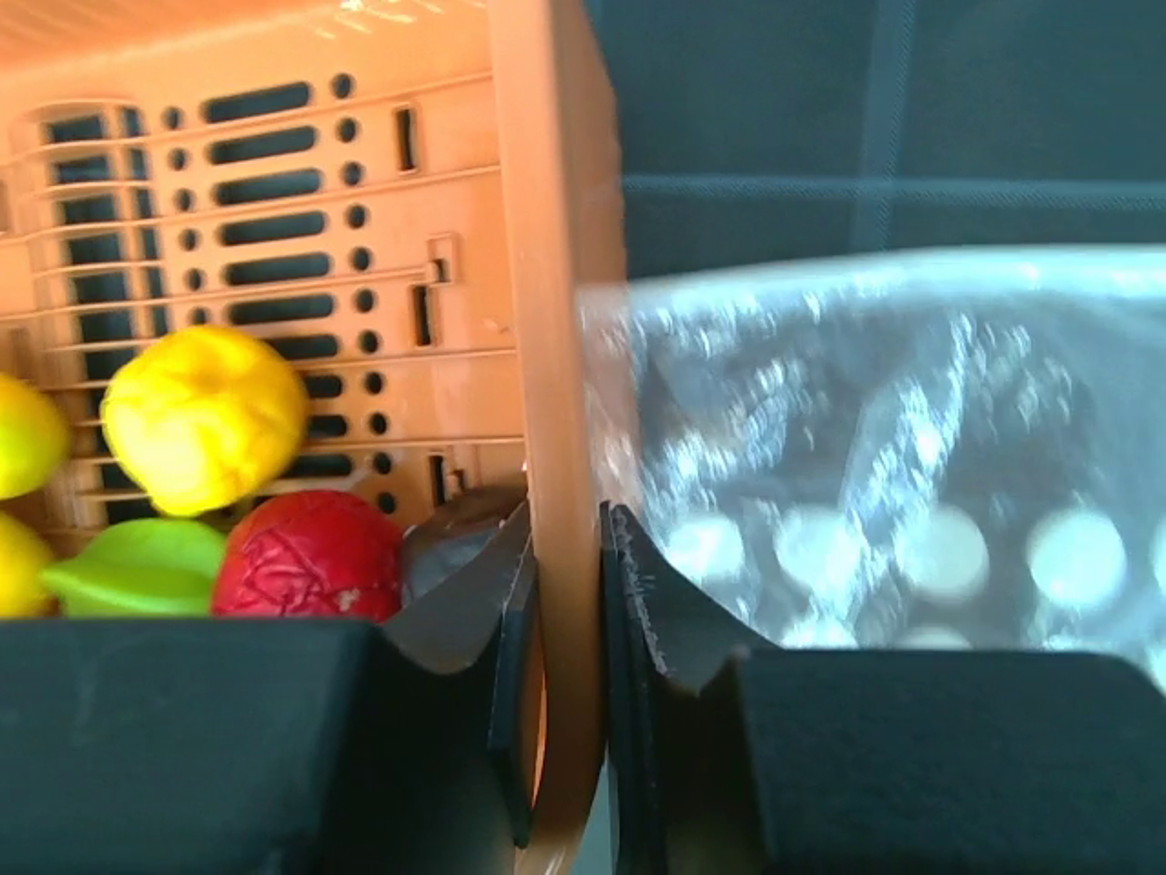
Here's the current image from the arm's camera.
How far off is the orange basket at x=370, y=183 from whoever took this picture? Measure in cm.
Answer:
25.2
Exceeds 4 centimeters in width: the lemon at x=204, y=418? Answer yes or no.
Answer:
yes
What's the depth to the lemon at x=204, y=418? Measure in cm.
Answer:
22.9
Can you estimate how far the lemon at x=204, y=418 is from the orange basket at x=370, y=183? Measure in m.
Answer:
0.099
